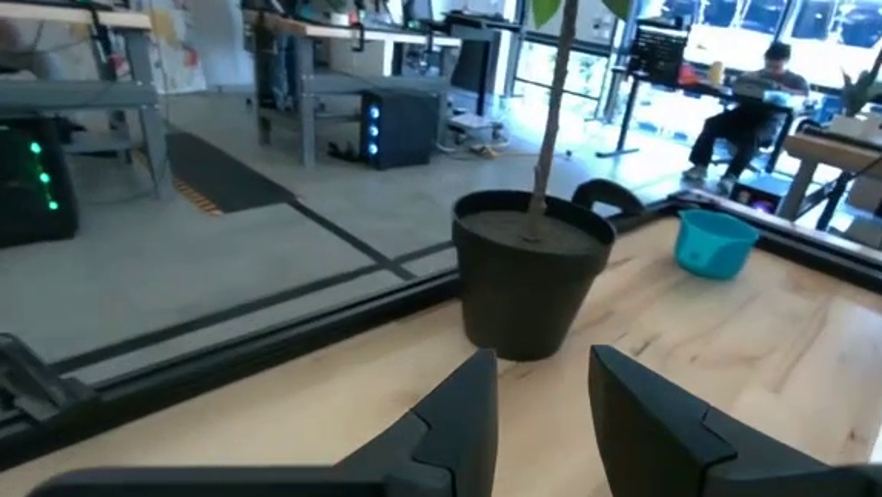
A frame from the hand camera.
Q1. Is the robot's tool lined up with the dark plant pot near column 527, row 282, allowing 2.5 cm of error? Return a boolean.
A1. False

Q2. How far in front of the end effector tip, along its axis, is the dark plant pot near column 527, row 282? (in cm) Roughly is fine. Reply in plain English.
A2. About 22 cm.

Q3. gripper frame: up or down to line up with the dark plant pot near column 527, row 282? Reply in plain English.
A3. You'd move down.

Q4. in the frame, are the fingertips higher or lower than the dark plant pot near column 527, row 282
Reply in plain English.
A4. In the frame, the fingertips appear lower than the dark plant pot near column 527, row 282.

